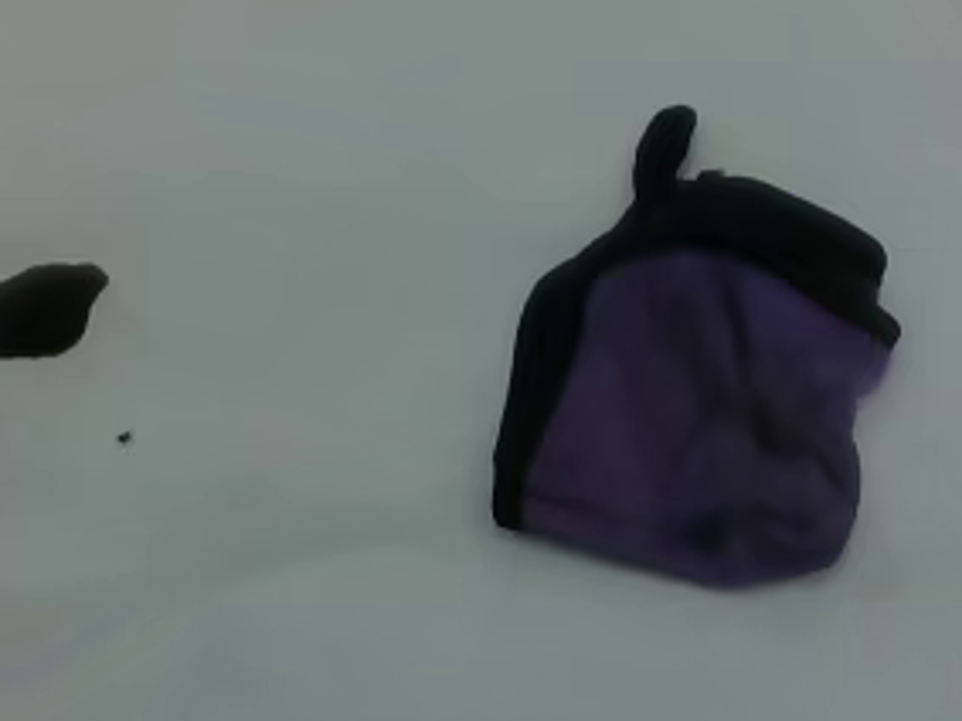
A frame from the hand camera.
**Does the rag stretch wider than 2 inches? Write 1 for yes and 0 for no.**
1

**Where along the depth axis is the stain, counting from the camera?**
about 24.3 inches

